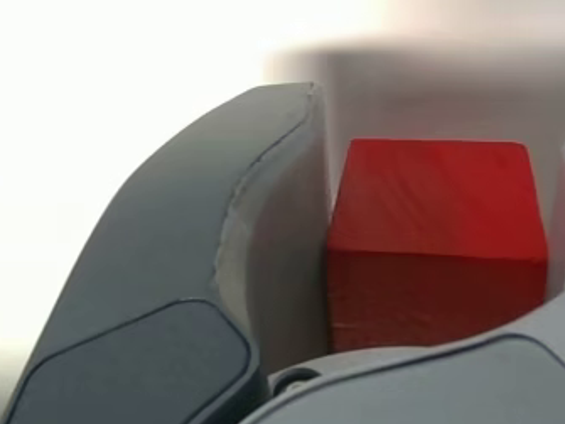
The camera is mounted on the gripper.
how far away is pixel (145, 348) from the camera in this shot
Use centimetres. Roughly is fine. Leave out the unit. 7
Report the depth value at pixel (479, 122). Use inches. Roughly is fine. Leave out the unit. 6
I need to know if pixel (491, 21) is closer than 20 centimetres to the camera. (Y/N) Y
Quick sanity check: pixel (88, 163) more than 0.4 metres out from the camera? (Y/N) N
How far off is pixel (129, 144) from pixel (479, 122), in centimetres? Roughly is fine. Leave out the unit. 10
